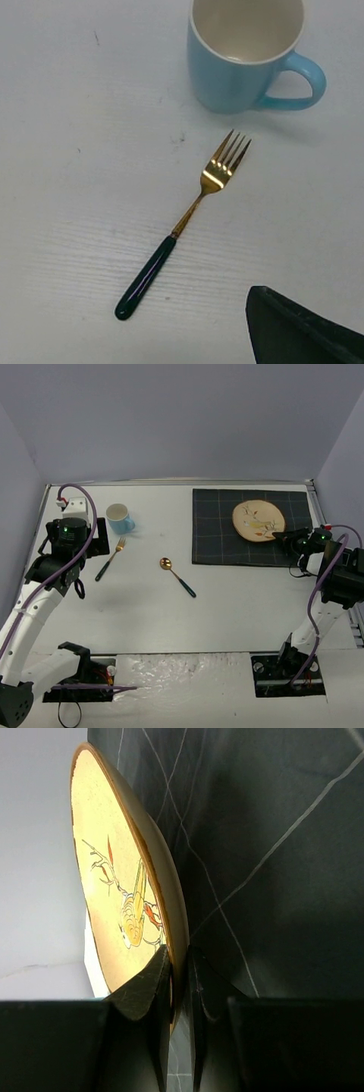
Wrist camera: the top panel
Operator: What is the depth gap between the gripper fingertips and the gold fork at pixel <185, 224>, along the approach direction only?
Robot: Roughly 17.0 centimetres.
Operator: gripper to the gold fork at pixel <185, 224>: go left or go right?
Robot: The gold fork at pixel <185, 224>? right.
